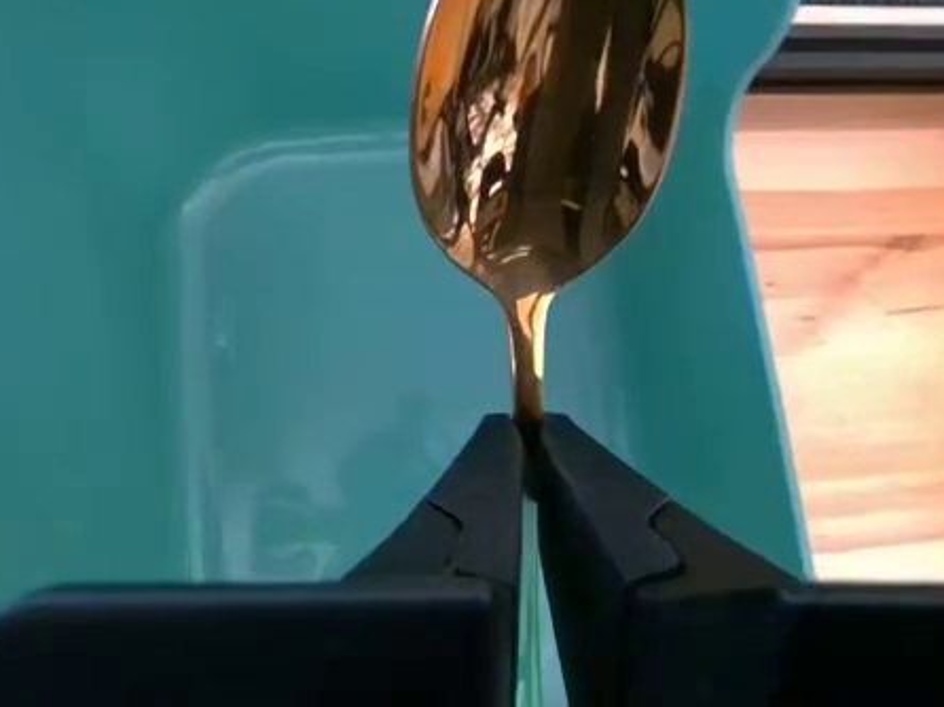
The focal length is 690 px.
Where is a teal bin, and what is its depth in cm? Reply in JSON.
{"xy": [39, 371], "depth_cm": 15.2}
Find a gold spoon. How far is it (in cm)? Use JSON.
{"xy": [549, 115], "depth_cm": 9.7}
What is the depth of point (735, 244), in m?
0.181
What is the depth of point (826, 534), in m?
0.245
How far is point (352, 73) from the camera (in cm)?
21.2
